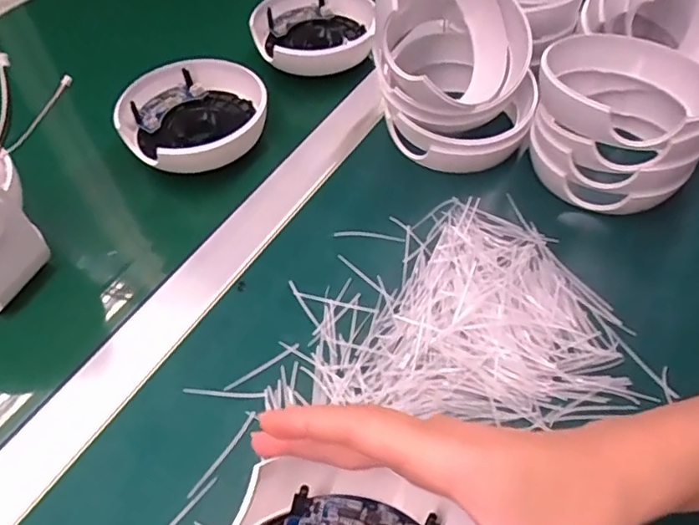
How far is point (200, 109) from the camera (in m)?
0.45
